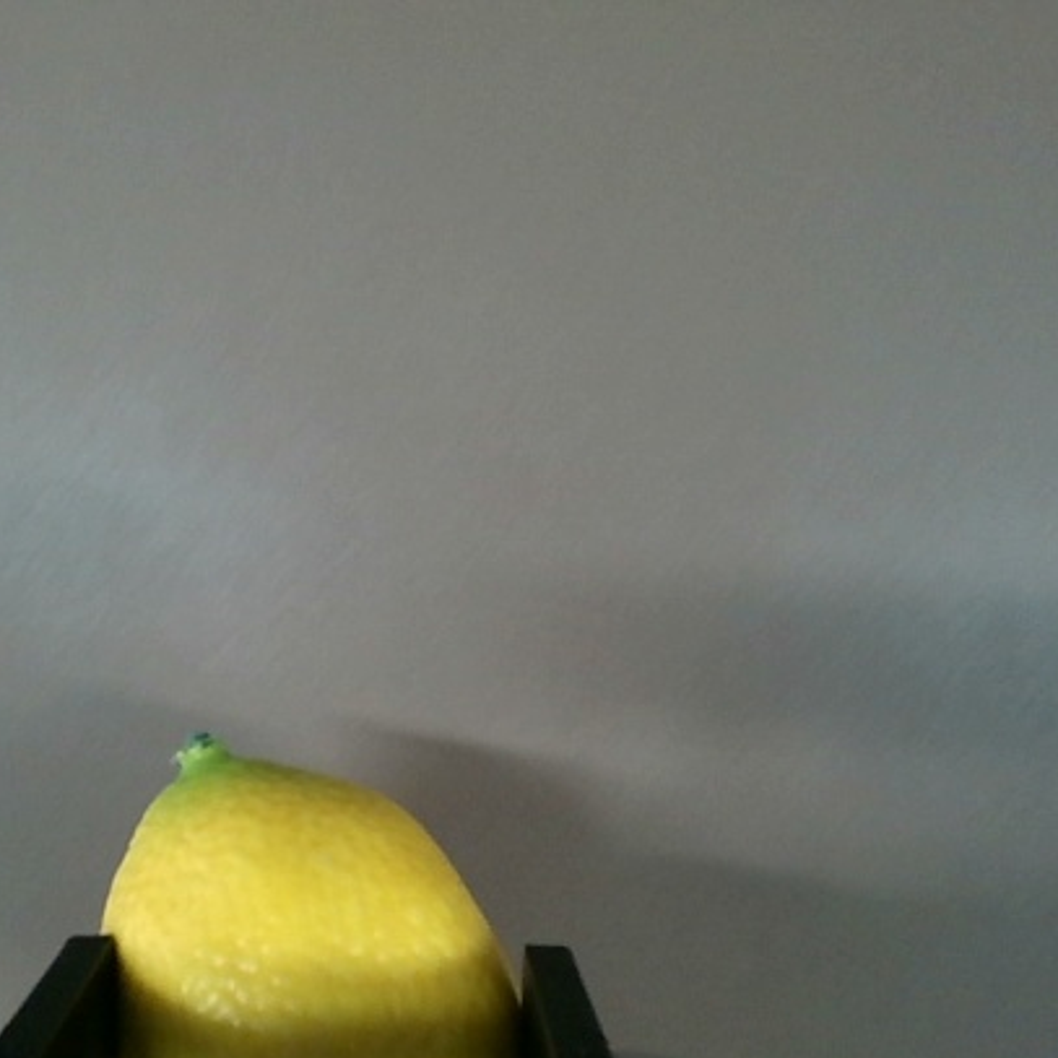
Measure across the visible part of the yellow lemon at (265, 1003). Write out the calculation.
Real span ~ 5.9 cm
Edge pixels: (123, 1020), (511, 975)
Apparent span = sqrt((511 - 123)**2 + (1020 - 975)**2) = 391 px
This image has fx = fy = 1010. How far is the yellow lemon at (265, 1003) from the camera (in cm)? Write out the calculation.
Distance = focal length * real span / apparent span = 1010 * 5.9 / 391 = 15.2 cm
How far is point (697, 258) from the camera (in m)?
0.218
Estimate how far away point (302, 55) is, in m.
0.225
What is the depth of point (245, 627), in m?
0.234
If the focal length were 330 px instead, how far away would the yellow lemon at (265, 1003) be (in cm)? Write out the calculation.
Distance = focal length * real span / apparent span = 330 * 5.9 / 391 = 5.0 cm
